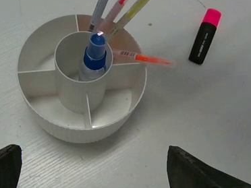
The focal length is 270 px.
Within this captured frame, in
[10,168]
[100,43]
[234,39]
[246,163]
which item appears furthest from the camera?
[234,39]

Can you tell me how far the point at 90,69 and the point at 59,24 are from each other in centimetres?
9.6

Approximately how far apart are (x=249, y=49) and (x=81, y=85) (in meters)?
0.339

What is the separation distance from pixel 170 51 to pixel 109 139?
0.600 ft

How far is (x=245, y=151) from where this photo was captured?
15.89 inches

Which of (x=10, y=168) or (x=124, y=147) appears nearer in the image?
(x=10, y=168)

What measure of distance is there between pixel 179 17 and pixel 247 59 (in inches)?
5.33

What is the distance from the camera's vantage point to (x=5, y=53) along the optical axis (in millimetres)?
395

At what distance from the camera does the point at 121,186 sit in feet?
1.144

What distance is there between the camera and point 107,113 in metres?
0.361

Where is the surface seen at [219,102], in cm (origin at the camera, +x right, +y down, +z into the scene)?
(14.7, 1.5, 42.9)

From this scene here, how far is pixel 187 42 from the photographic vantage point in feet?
1.523

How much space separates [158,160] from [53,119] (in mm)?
157

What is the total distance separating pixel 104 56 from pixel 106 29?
62 millimetres

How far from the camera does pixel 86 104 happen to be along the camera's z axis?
11.88 inches

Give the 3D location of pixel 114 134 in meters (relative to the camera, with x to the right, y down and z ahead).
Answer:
(-0.016, 0.058, 0.376)

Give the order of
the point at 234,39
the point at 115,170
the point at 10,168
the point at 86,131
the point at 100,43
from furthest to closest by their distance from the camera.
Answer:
the point at 234,39, the point at 115,170, the point at 86,131, the point at 100,43, the point at 10,168

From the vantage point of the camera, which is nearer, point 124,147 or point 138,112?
point 124,147

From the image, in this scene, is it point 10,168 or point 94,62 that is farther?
point 94,62

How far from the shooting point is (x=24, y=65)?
31.5cm

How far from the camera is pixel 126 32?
331 mm

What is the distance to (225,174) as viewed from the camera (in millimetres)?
101

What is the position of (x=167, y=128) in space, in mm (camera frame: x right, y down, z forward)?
(61, 51, 395)
